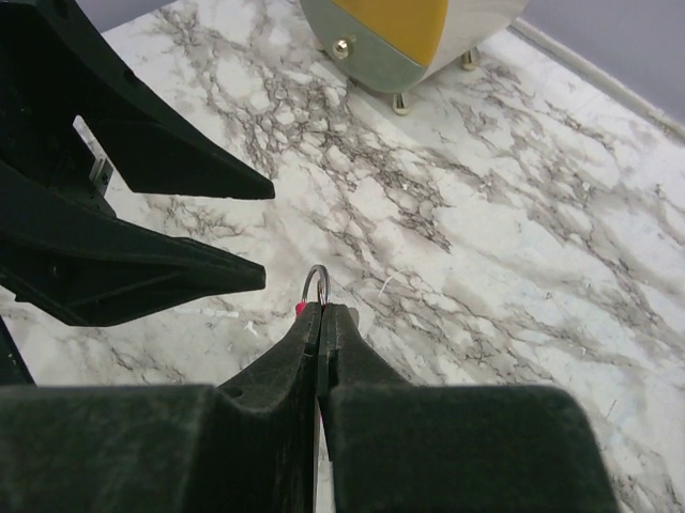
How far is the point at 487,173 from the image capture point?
477mm

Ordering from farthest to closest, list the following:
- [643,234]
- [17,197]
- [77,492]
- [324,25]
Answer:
1. [324,25]
2. [643,234]
3. [17,197]
4. [77,492]

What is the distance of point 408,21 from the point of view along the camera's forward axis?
1.299 ft

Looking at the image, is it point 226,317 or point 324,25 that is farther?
point 324,25

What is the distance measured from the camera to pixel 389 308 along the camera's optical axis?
1.319 ft

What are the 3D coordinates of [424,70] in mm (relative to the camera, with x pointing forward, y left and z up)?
(422, -80, 190)

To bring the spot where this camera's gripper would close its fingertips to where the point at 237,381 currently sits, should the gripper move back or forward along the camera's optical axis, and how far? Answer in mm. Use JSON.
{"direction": "back", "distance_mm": 67}

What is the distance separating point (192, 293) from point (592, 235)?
41.8cm

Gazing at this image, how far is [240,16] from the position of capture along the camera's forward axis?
1.964ft

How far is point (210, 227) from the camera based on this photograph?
441 millimetres

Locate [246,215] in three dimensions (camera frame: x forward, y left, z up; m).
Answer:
(0.447, 0.104, 0.046)

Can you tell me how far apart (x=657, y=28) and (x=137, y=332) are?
2.183 feet

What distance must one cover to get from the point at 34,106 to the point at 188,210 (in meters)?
0.301

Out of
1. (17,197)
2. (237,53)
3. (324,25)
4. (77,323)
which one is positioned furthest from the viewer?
(237,53)

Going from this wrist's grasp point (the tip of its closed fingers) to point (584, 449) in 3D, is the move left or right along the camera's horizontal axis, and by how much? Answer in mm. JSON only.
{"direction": "right", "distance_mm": 25}

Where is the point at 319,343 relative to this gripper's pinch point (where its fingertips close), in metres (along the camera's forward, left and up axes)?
(-0.044, -0.001, -0.003)

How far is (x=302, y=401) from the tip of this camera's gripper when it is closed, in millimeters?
82

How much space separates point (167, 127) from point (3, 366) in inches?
12.89

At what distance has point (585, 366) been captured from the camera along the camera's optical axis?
380mm

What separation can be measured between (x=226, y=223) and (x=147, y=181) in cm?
23.3

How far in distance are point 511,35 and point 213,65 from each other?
1.360 feet

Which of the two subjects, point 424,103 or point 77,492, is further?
point 424,103

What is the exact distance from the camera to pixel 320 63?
555mm

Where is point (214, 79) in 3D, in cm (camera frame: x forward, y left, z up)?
(53.9, 16.7, 23.1)

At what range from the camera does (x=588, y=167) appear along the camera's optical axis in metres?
0.484

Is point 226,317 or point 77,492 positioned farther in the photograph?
point 226,317

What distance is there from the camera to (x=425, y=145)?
494mm
